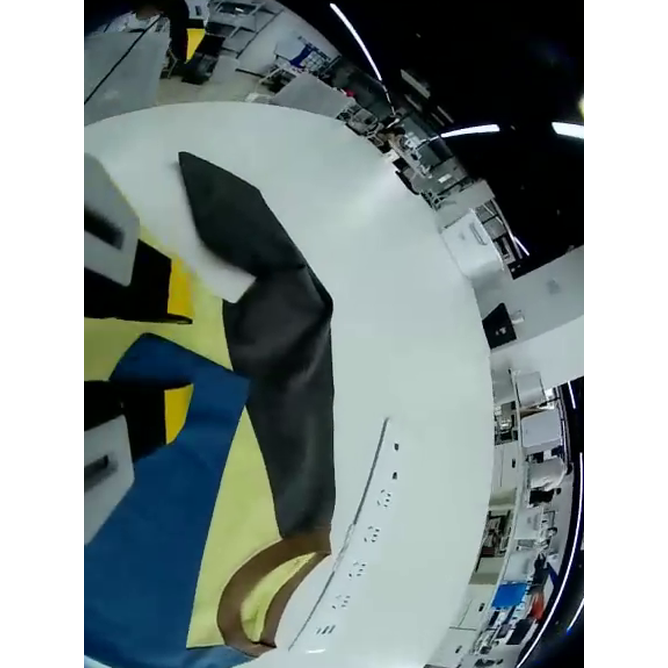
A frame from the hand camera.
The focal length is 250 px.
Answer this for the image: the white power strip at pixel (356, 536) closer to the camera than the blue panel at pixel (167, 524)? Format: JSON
{"result": false}

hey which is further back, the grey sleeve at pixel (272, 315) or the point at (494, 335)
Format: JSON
{"result": "point at (494, 335)"}

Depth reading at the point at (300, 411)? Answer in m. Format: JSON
{"result_m": 0.182}

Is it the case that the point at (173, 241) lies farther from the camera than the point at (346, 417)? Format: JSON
{"result": false}

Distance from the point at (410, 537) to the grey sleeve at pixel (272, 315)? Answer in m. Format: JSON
{"result_m": 0.317}

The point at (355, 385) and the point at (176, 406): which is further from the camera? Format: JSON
{"result": "point at (355, 385)"}

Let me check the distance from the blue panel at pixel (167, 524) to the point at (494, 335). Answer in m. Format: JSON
{"result_m": 2.522}

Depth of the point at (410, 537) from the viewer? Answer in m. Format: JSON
{"result_m": 0.223}

